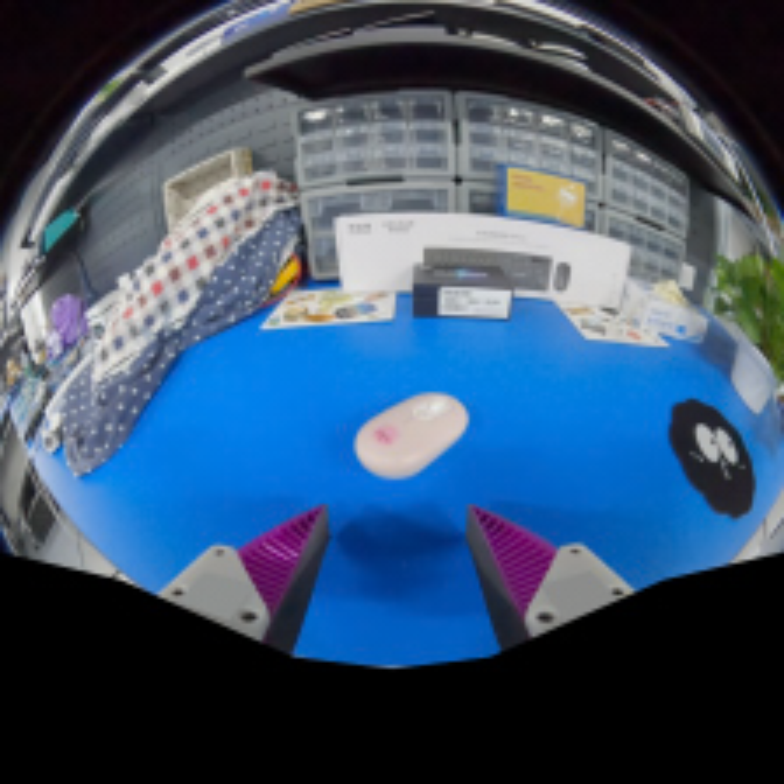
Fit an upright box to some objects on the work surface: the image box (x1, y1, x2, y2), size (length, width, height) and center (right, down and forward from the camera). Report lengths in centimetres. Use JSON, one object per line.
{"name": "pink computer mouse", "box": [354, 392, 469, 480], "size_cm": [9.1, 5.4, 2.3], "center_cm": [1.8, 3.6, 24.6]}

